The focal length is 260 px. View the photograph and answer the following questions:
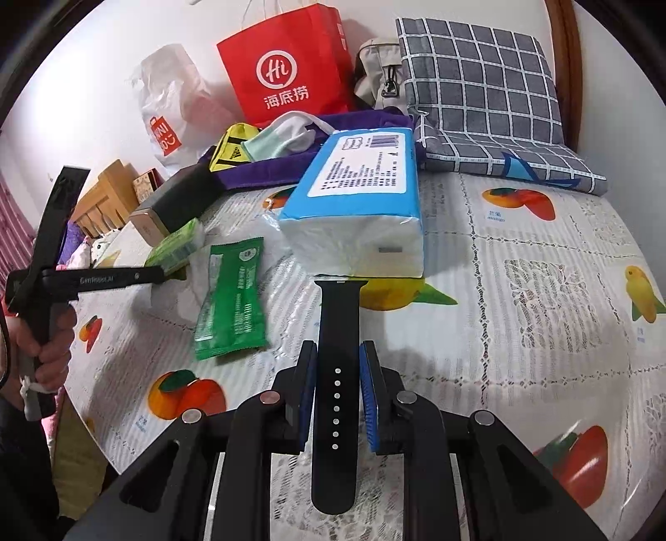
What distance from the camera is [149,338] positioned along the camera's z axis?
0.191 meters

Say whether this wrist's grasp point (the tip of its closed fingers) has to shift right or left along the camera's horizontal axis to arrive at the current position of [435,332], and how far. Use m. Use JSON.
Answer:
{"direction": "right", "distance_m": 0.057}

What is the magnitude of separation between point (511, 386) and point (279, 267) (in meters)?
0.189

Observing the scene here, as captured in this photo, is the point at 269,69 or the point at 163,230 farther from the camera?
the point at 269,69

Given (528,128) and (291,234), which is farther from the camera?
(528,128)

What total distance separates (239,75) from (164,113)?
7.02 inches

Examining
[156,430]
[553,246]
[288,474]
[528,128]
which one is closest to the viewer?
[288,474]

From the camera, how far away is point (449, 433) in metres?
0.063

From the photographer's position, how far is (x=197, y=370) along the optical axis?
16.1 centimetres

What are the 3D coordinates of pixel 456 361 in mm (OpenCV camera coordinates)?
(66, 44, 128)

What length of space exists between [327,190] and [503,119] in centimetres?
34.3

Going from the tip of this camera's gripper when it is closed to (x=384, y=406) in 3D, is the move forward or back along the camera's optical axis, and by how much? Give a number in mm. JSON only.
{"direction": "back", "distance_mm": 57}

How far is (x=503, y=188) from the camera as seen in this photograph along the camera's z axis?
22.0 cm

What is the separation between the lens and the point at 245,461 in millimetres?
48

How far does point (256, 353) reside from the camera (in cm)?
16.1

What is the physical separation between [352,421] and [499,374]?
8.6 cm

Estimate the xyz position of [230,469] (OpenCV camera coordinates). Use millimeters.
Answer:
(-25, 44, 45)

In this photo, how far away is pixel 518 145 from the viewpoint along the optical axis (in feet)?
0.864

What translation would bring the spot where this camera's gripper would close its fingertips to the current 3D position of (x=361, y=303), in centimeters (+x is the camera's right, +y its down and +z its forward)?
(1.4, -2.3, 4.0)

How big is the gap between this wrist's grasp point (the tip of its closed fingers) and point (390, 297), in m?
0.057

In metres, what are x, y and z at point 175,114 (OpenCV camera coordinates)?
(-0.337, -0.350, 0.363)

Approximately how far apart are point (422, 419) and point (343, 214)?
0.377ft

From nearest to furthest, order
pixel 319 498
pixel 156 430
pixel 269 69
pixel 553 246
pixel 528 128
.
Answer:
pixel 319 498 → pixel 156 430 → pixel 553 246 → pixel 528 128 → pixel 269 69

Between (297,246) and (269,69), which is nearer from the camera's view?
(297,246)

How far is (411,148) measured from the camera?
0.618 feet

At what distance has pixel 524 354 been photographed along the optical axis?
118 mm

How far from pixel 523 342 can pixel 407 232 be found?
0.099 metres
